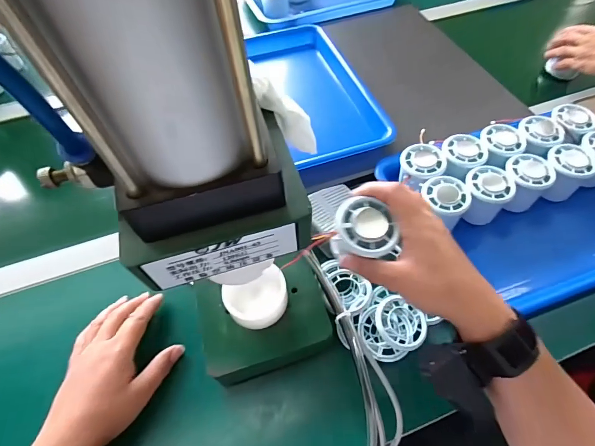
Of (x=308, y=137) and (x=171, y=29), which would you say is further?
(x=308, y=137)

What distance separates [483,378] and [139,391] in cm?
30.2

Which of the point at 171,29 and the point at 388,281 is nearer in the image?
the point at 171,29

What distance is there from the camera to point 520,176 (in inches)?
16.68

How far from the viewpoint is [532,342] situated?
0.27 meters

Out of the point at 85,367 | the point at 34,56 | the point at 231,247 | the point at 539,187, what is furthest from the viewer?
the point at 539,187

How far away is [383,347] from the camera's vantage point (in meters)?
0.36

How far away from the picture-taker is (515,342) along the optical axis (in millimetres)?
265

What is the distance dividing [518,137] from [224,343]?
1.480 feet

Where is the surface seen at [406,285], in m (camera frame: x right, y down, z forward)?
(0.089, 0.051, 0.282)

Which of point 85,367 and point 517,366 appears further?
point 85,367

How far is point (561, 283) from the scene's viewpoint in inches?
16.55

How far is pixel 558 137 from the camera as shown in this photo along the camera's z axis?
45.8 centimetres

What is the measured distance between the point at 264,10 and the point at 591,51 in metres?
0.60

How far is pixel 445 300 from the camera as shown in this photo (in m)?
0.27

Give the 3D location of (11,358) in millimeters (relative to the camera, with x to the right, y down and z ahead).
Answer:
(-355, 169, 457)

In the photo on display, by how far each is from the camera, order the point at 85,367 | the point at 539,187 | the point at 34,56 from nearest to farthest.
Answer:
the point at 34,56, the point at 85,367, the point at 539,187

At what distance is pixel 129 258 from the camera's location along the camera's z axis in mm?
168

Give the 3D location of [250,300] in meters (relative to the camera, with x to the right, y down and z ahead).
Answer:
(-0.046, 0.077, 0.352)

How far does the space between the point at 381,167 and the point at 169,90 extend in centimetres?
38.7

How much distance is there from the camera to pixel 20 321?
472 millimetres

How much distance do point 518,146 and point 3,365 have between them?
0.71 m

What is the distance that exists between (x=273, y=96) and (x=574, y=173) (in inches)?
16.58
